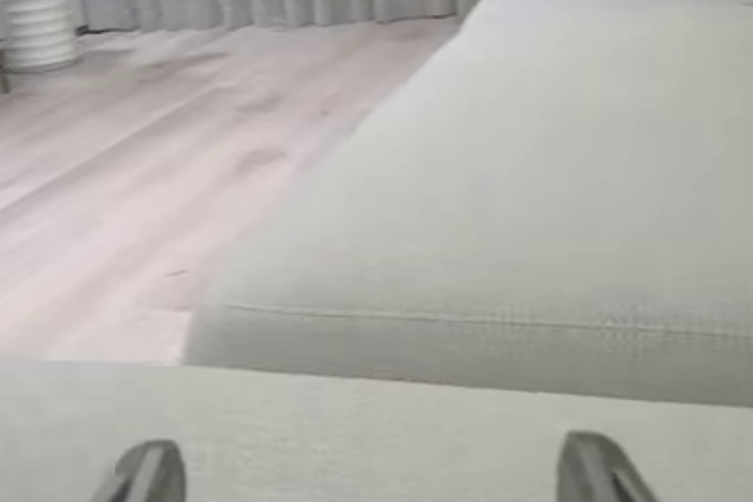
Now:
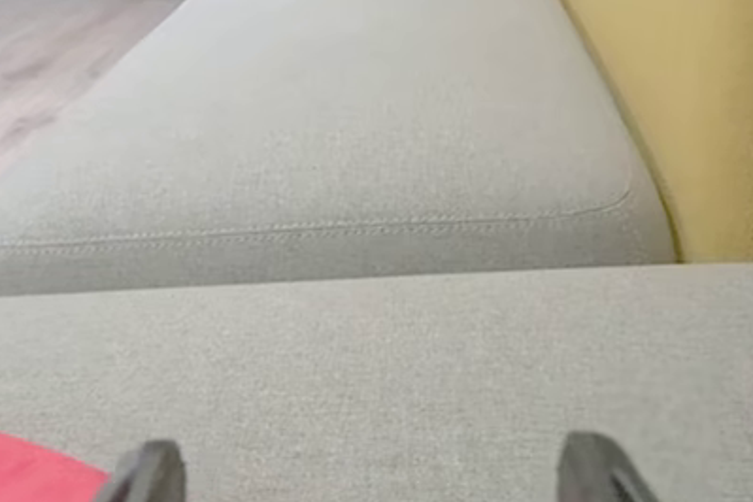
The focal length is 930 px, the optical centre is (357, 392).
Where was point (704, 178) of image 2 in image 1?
out of view
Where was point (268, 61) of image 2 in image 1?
[530, 131]
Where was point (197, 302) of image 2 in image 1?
[468, 415]
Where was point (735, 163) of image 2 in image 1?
out of view
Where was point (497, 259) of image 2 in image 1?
out of view
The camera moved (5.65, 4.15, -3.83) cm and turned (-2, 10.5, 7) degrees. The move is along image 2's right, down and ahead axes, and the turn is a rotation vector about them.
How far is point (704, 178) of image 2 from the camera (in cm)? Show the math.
Same point in image 1: out of view, so can't triangulate
Depth by eye: about 64.6 cm
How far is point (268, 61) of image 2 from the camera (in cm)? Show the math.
Same point in image 1: (530, 131)
Lens distortion: small
Corrected for the turn = (530, 131) rotated by (2, -10.5, -7) degrees = (324, 91)
Shift in x = 324 - 268 = 56 px
Pixels from centre = 324 - 357 = -33 px
Depth = (focal length * move right - pixels from centre * move ahead) / shift = (930 * 5.65 - (-33) * (-3.83)) / 56 = (5254.5 - 126.39) / 56 = 5128.11 / 56 = 91.6 cm
